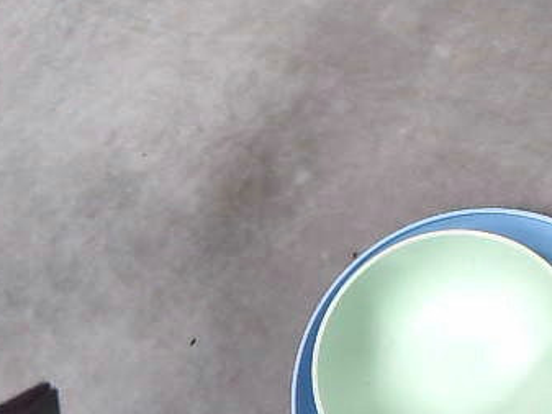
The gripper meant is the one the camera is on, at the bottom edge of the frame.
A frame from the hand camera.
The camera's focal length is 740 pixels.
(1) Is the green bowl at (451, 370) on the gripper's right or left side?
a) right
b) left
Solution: a) right
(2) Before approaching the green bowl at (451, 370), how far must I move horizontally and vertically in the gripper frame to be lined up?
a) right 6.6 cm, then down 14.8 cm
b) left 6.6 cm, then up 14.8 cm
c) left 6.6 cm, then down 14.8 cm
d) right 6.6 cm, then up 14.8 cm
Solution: a) right 6.6 cm, then down 14.8 cm
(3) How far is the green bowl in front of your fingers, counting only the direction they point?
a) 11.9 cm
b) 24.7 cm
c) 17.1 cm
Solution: b) 24.7 cm
